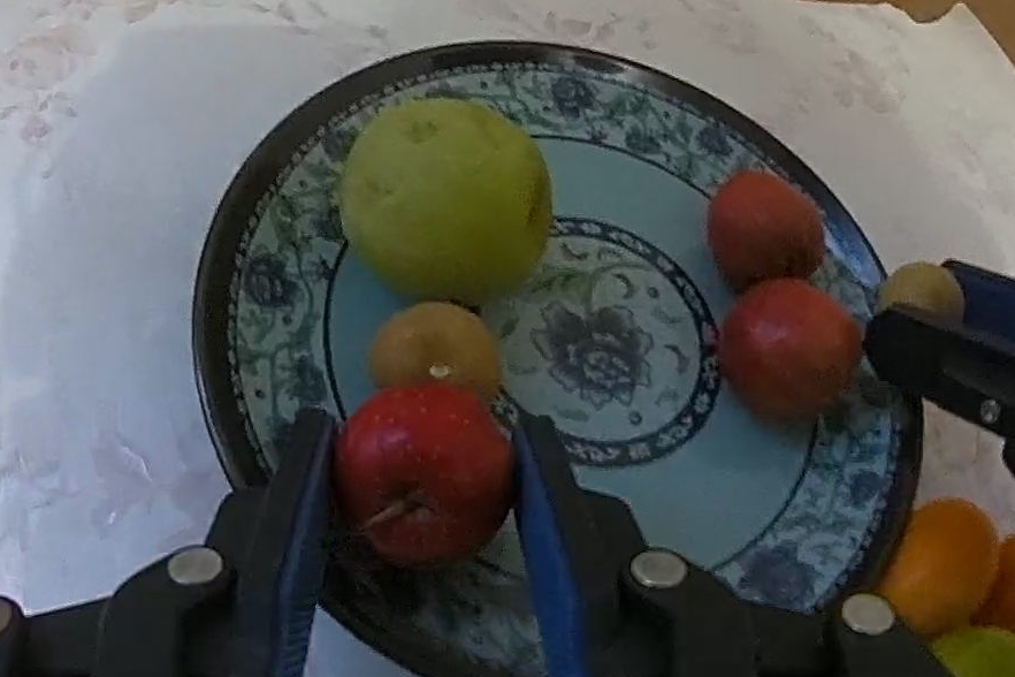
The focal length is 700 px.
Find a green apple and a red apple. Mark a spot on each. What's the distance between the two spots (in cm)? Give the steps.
Green apple: at (443, 190), depth ≈ 13.2 cm
Red apple: at (424, 476), depth ≈ 10.2 cm
Gap across the image ≈ 4.5 cm
Depth gap = 13.2 - 10.2 = 3.0 cm
Straight-line distance = sqrt(gap across the image^2 + depth gap^2) = sqrt(4.5^2 + 3.0^2) = 5.4 cm
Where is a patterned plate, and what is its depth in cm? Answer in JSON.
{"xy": [609, 336], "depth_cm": 16.0}
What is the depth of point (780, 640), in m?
0.067
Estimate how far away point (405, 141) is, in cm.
13.7
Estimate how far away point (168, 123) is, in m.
0.191
